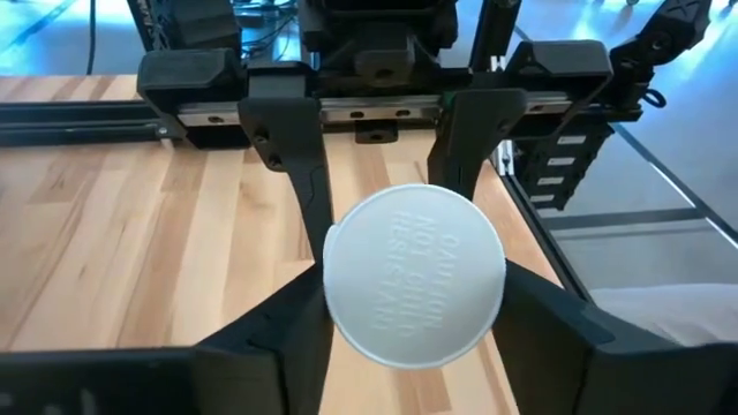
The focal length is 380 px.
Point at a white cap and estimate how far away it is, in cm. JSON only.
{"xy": [412, 277], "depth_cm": 9.1}
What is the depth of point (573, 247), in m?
1.549
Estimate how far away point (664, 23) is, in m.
0.489
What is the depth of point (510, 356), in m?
0.087
